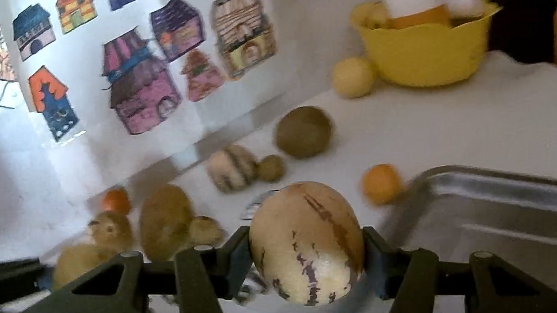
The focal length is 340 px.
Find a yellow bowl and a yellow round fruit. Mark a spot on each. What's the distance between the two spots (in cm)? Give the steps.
Yellow bowl: pixel (429, 55), depth: about 38.2 cm
Yellow round fruit: pixel (353, 75), depth: about 44.3 cm
Gap in the image plane: about 8.7 cm
Depth gap = 44.3 - 38.2 = 6.1 cm
Straight-line distance = sqrt(gap in the image plane^2 + depth gap^2) = sqrt(8.7^2 + 6.1^2) = 10.6 cm
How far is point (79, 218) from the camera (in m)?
0.341
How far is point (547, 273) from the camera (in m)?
0.176
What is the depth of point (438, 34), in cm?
35.4
